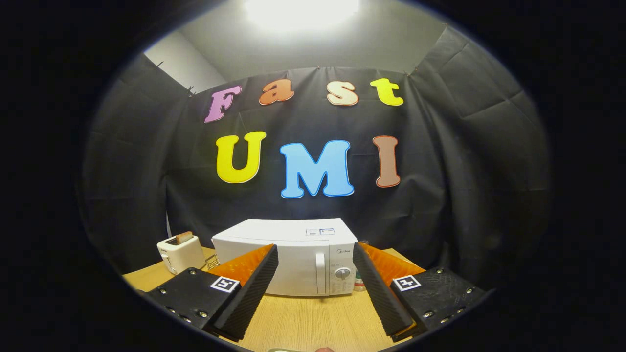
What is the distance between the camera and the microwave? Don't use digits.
Thirty-four centimetres

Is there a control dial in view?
Yes

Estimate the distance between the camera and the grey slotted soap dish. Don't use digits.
Not found

